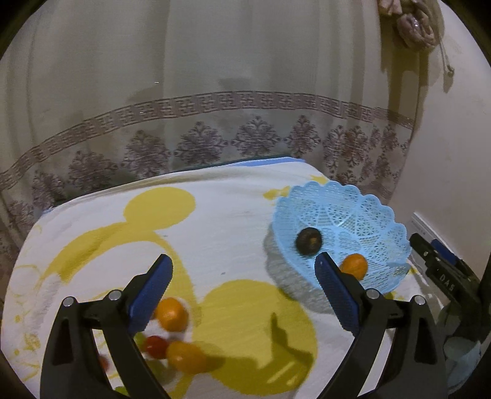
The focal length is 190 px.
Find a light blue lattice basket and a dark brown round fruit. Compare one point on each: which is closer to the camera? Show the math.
Light blue lattice basket: at (344, 215), depth: about 29.9 cm
Dark brown round fruit: at (308, 242), depth: about 24.3 cm
Compare the depths: 24.3 < 29.9
Answer: dark brown round fruit
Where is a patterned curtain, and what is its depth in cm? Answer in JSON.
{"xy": [245, 92], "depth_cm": 42.0}
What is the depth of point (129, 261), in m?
0.241
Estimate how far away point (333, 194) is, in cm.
30.7
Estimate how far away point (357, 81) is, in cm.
39.8
